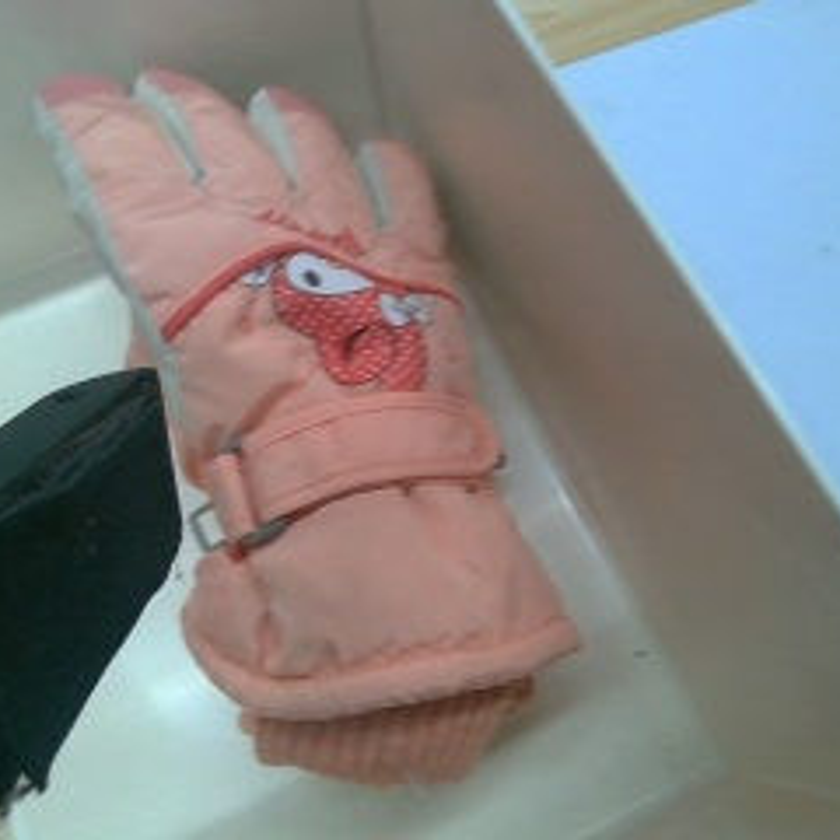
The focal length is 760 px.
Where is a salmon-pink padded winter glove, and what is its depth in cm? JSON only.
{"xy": [372, 617], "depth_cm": 16.4}
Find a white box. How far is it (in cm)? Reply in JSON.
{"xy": [754, 712], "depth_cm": 20.3}
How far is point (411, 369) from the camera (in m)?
0.19
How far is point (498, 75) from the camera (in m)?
0.19
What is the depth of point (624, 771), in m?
0.23
